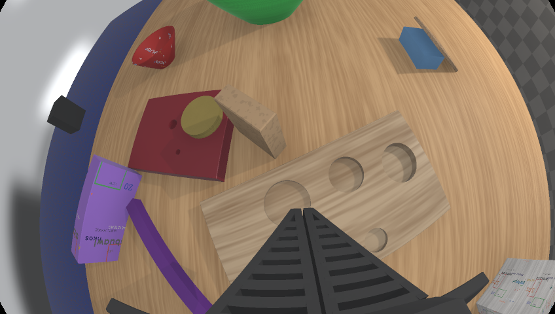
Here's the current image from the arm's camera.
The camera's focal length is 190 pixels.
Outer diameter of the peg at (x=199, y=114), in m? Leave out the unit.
0.04

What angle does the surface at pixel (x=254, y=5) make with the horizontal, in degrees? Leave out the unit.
61

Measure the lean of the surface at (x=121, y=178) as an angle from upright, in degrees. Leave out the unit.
0

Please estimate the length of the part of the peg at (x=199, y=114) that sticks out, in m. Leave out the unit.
0.01

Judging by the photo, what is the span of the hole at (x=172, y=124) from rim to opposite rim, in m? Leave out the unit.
0.01

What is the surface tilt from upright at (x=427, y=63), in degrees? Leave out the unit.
0

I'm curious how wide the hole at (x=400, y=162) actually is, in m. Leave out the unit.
0.03

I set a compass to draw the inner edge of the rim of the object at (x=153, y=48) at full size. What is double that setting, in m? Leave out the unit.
0.08

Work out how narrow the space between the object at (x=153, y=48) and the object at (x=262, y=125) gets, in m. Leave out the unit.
0.16

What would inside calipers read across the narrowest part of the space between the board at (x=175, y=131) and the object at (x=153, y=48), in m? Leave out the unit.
0.05

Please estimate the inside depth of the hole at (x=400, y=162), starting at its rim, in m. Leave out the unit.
0.01

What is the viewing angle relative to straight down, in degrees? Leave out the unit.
19

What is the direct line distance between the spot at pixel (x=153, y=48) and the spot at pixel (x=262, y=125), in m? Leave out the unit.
0.27

